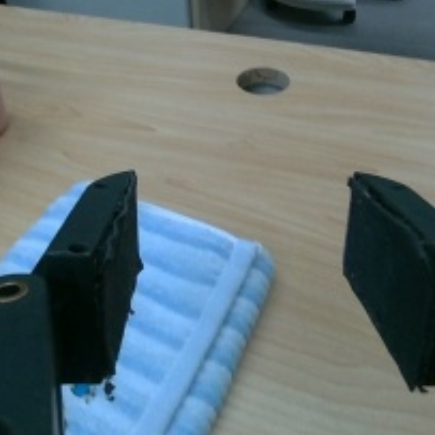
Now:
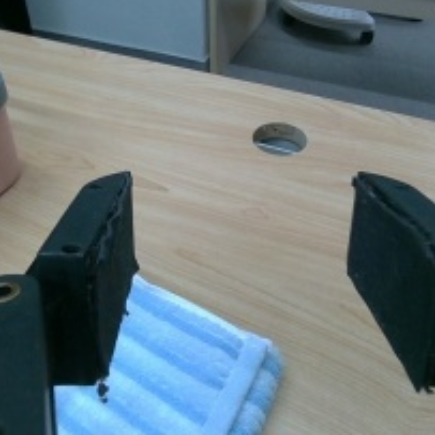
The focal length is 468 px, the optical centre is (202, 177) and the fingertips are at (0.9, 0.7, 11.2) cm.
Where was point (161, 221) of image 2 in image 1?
[151, 157]
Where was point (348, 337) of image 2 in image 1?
[336, 243]
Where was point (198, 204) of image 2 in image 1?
[185, 140]
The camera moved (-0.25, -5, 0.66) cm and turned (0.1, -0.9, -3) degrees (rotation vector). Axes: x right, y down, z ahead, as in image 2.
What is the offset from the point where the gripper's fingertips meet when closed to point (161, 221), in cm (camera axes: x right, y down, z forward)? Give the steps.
Match in image 1: (151, 157)
Lens distortion: small
Corrected for the turn = (151, 157) rotated by (-0.1, 0.9, 3) degrees = (160, 155)
Shift in y = 155 − 221 = -66 px
Pixels from centre = 155 − 177 = -22 px
Depth = (focal length × move down − pixels from centre × move ahead) ÷ shift = (468 × (-5) − (-22) × 0.66) ÷ (-66) = (-2340 − (-14.52)) ÷ (-66) = -2325.48 ÷ (-66) = 35.2 cm
Right of the camera = (x − centre x) × depth ÷ focal length = (161 − 202) × 35.2 ÷ 468 = -3.1 cm
Down from the camera = (y − centre y) × depth ÷ focal length = (221 − 177) × 35.2 ÷ 468 = 3.3 cm
Offset = (right, down, depth) − fingertips = (-3.1, 3.3, 35.2) − (0.9, 0.7, 11.2) = (-4.0, 2.6, 24.0) cm
Between the fingers? no
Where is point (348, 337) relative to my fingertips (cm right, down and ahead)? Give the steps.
Match in image 1: (336, 243)
Lens distortion: small
Corrected for the turn = (336, 243) rotated by (-0.1, 0.9, 3) degrees = (340, 251)
Shift in y = 251 − 337 = -86 px
Pixels from centre = 251 − 177 = 74 px
Depth = (focal length × move down − pixels from centre × move ahead) ÷ shift = (468 × (-5) − 74 × 0.66) ÷ (-86) = (-2340 − 48.84) ÷ (-86) = -2388.84 ÷ (-86) = 27.8 cm
Right of the camera = (x − centre x) × depth ÷ focal length = (348 − 202) × 27.8 ÷ 468 = 8.7 cm
Down from the camera = (y − centre y) × depth ÷ focal length = (337 − 177) × 27.8 ÷ 468 = 9.5 cm
Offset = (right, down, depth) − fingertips = (8.7, 9.5, 27.8) − (0.9, 0.7, 11.2) = (7.8, 8.8, 16.6) cm
Between the fingers? no
